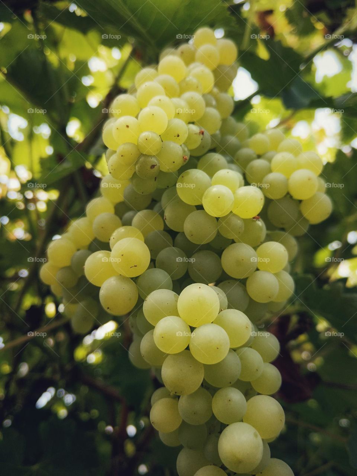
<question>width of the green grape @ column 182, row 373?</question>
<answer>Close to 1.5 cm.</answer>
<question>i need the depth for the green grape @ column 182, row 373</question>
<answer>16.7 cm, roughly.</answer>
